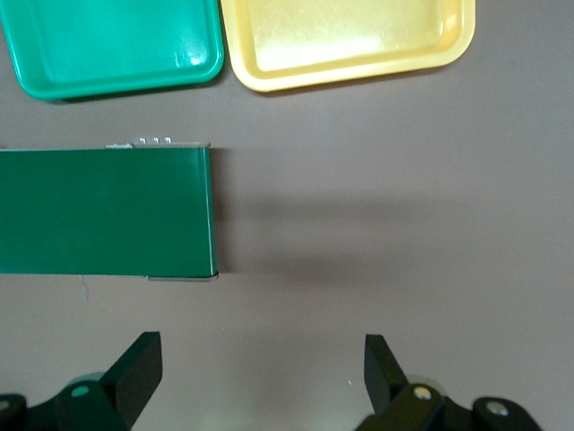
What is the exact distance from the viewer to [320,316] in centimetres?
48.8

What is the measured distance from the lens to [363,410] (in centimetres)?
52.2

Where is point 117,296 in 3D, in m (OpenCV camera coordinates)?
(-0.250, 0.116, 0.502)

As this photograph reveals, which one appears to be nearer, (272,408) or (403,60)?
(403,60)

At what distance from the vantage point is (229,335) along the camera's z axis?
1.654ft

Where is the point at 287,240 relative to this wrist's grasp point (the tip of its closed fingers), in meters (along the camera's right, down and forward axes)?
(0.008, -0.029, 0.300)

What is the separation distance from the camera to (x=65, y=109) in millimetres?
441

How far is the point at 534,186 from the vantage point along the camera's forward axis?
426 mm

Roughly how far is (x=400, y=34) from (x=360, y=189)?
184mm

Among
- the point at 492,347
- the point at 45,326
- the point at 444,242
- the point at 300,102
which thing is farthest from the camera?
the point at 45,326

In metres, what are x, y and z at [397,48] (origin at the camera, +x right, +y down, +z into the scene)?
(0.125, -0.194, 0.397)

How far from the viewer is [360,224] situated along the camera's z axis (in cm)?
45.2

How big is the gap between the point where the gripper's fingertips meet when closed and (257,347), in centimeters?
36.8

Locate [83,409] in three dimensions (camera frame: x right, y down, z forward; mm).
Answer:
(-58, 55, 98)

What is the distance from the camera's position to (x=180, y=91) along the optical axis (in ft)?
1.40

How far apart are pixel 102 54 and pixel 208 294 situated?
33.5 centimetres

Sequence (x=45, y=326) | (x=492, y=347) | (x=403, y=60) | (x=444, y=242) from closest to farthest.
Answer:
1. (x=403, y=60)
2. (x=444, y=242)
3. (x=492, y=347)
4. (x=45, y=326)

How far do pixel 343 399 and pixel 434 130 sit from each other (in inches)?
15.85

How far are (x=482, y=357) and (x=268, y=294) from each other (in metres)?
0.32

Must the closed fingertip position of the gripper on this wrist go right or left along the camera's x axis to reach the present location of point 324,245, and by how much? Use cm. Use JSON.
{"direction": "right", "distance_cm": 5.7}

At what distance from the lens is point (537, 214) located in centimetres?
43.4

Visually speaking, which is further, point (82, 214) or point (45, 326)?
point (45, 326)

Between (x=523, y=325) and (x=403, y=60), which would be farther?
(x=523, y=325)

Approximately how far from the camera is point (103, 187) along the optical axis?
388mm

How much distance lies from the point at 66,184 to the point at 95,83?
0.423 feet

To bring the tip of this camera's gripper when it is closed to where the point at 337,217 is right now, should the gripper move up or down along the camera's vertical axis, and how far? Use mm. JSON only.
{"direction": "up", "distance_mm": 59}

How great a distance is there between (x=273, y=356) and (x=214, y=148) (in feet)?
1.01
